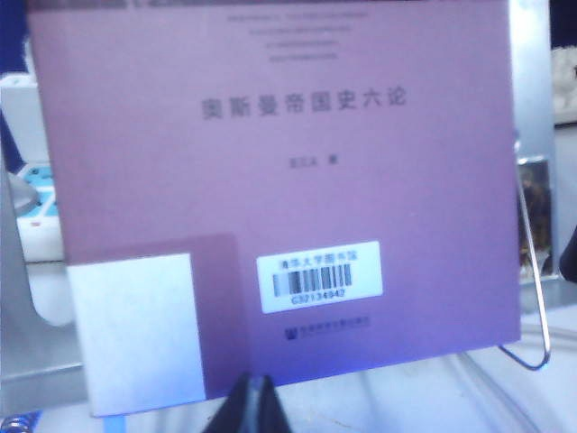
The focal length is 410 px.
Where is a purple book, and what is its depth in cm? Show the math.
Location: (271, 180)
Opposite edges: (59, 208), (515, 183)
Apparent span = √((515 - 59)² + (208 - 183)²) = 457 px
Actual span ≈ 14.7 cm
Distance = focal length × actual span / apparent span = 410 × 14.7 / 457 = 13.2 cm
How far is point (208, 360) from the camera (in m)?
0.128
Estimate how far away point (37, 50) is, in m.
0.110
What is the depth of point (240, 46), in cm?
12.0
